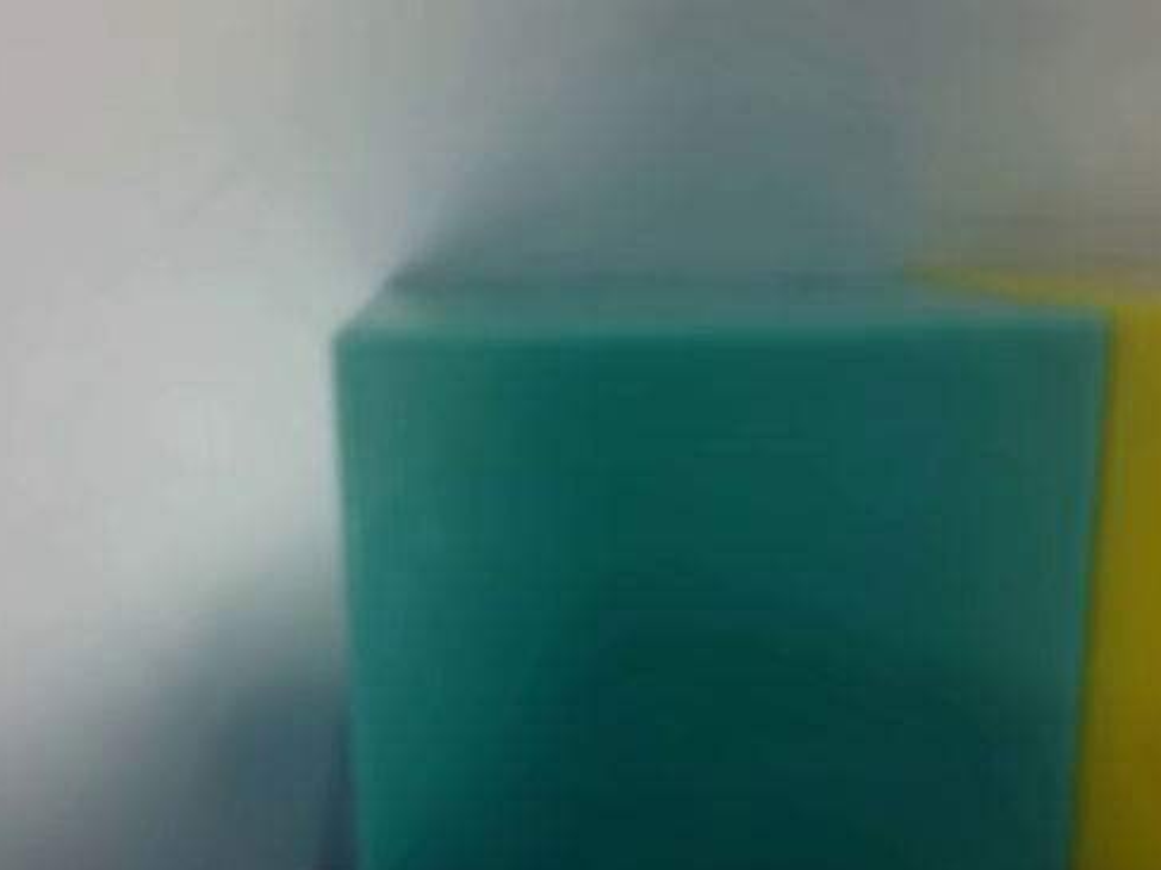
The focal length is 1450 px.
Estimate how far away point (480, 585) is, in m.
0.078
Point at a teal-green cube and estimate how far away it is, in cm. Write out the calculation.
Location: (721, 561)
Endpoints: (354, 659), (1081, 659)
Size in the image = 1081 - 354 = 727 px
True size ~ 4.1 cm
Depth = focal length * true size / size in the image = 1450 * 4.1 / 727 = 8.2 cm
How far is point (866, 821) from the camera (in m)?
0.084
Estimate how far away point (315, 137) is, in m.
0.111
